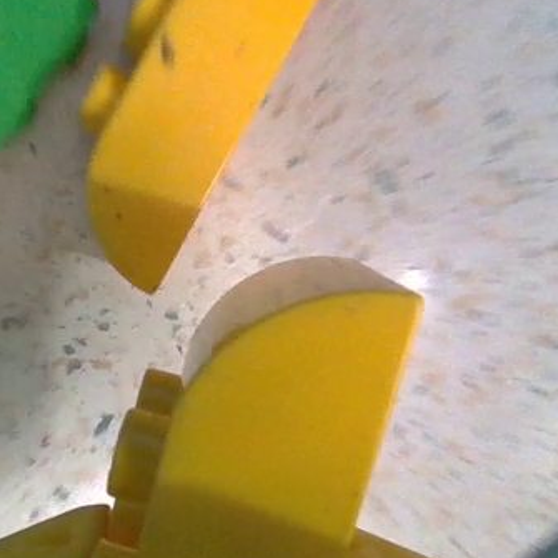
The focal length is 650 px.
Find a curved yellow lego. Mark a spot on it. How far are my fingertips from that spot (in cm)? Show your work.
Where the fingertips would meet: pixel (193, 548), depth ≈ 9.3 cm
Curved yellow lego: pixel (212, 44), depth ≈ 9.6 cm
Forward = object depth - fingertip depth = 9.6 - 9.3 = 0.3 cm
Right of the fingertips ≈ 0.3 cm
Down from the fingertips ≈ -7.4 cm
Total distance = √(forward² + right² + down²) = √(0.3² + 0.3² + (-7.4)²) = 7.4 cm
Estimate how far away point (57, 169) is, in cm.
12.6
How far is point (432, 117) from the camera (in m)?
0.136
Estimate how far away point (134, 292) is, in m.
0.133
